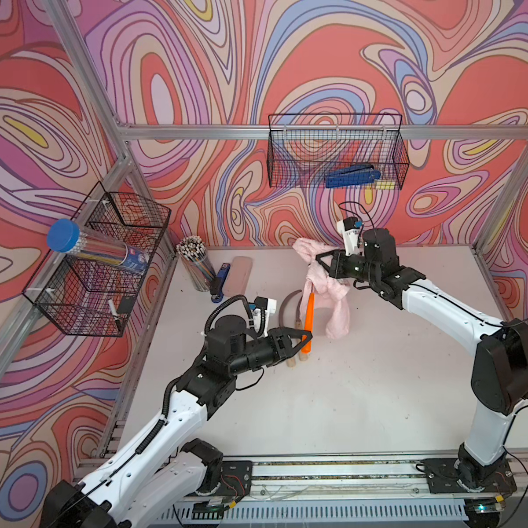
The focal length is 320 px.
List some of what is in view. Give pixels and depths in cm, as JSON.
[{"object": "cup of pencils", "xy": [192, 251], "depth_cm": 96.6}, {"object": "yellow item in basket", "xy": [381, 185], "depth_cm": 85.7}, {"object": "blue stapler", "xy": [224, 268], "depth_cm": 111.6}, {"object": "clear tube blue cap", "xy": [64, 235], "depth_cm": 63.5}, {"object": "blue tool in basket", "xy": [360, 174], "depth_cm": 92.7}, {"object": "aluminium rail", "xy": [361, 491], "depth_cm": 74.2}]
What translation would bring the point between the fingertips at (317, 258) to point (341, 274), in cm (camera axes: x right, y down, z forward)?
5.6, 4.2, -7.9
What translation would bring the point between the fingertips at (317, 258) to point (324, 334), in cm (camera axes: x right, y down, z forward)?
2.2, 20.6, 4.0
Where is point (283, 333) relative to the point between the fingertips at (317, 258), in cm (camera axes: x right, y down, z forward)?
-7.3, 16.5, -17.7
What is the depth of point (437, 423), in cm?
83.4
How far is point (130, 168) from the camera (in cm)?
95.6
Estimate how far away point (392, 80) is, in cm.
84.4
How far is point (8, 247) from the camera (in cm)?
59.4
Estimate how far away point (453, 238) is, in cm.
125.2
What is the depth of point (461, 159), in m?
1.001
